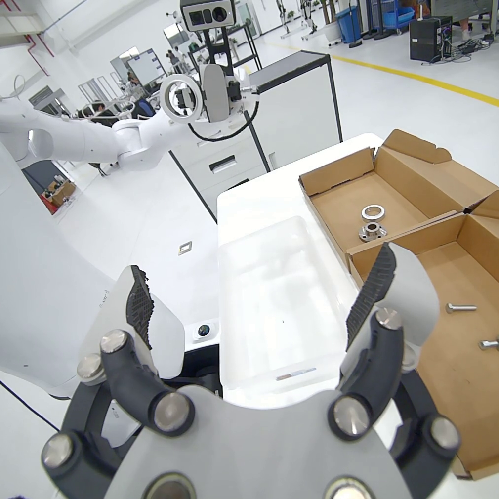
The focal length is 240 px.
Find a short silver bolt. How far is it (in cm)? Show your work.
Pixel: (450, 309)
Edge pixels: (445, 308), (477, 308)
Span in the image = 477 - 445 = 32 px
True span: about 4.6 cm
Depth = focal length * true span / span in the image = 240 * 4.6 / 32 = 34.5 cm
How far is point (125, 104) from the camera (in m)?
4.406
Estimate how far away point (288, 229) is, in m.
0.587
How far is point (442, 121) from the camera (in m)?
1.911
